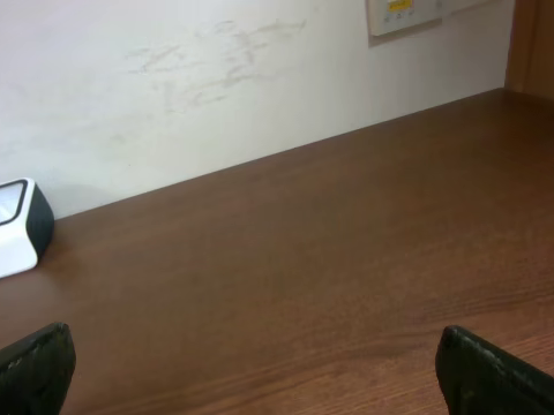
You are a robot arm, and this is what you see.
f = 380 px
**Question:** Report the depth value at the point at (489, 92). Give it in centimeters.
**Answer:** 67.0 centimeters

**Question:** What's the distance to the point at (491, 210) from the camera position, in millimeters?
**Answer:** 390 millimeters

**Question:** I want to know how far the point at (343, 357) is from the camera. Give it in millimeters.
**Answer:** 277 millimeters

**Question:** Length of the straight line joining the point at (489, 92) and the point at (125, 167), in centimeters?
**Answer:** 63.3 centimeters

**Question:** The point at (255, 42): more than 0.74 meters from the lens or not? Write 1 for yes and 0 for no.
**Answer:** 0

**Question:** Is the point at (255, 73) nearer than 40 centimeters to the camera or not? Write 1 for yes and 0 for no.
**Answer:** 0

